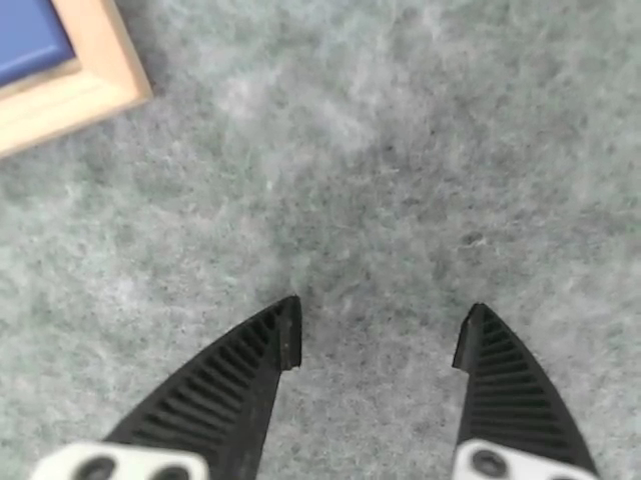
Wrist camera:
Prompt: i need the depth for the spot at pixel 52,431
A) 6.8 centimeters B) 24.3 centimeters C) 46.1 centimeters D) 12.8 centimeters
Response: D) 12.8 centimeters

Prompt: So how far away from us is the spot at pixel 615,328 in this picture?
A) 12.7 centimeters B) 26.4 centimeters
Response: A) 12.7 centimeters

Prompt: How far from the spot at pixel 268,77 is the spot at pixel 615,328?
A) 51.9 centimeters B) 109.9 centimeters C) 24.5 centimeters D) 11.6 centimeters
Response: D) 11.6 centimeters

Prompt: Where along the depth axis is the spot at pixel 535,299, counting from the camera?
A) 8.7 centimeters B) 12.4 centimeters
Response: B) 12.4 centimeters

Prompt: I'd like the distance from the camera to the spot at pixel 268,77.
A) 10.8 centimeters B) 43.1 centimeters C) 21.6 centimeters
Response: A) 10.8 centimeters

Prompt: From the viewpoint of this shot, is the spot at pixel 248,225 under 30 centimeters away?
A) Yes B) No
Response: A) Yes

